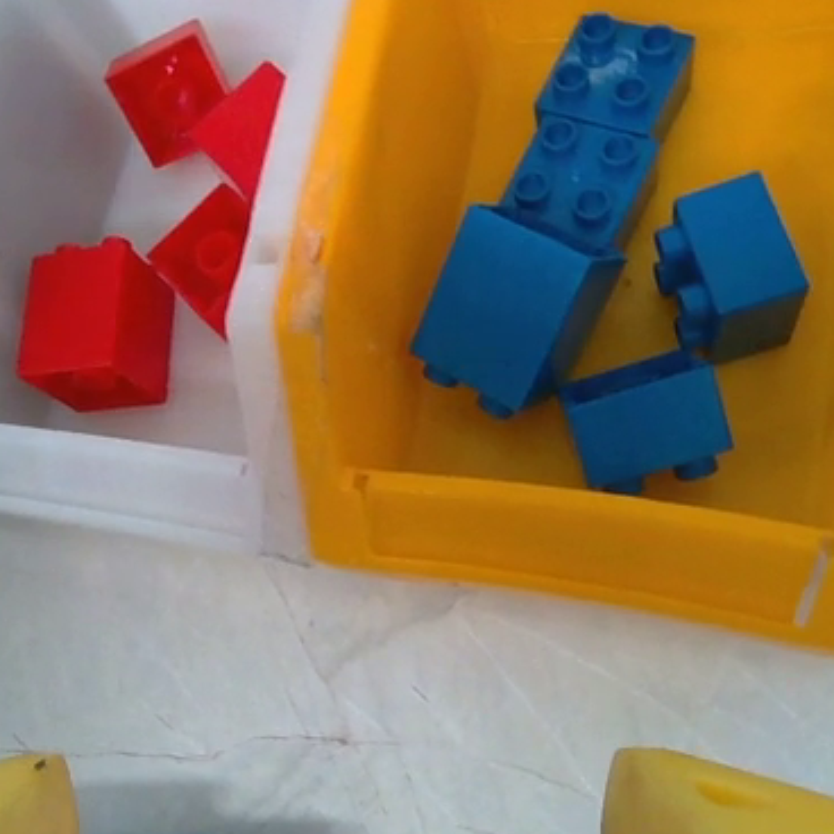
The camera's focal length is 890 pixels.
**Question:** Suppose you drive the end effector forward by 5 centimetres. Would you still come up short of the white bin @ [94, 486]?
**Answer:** yes

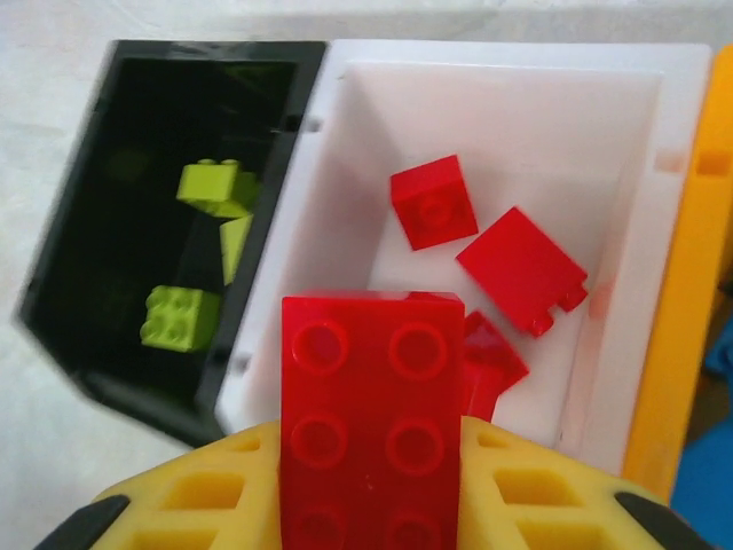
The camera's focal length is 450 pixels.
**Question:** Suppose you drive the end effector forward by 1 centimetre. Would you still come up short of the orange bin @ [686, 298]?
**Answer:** yes

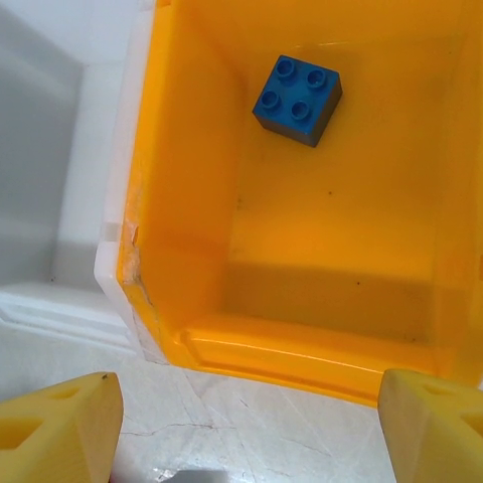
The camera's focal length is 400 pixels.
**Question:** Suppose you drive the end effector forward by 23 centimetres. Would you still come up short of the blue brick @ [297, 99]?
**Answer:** no

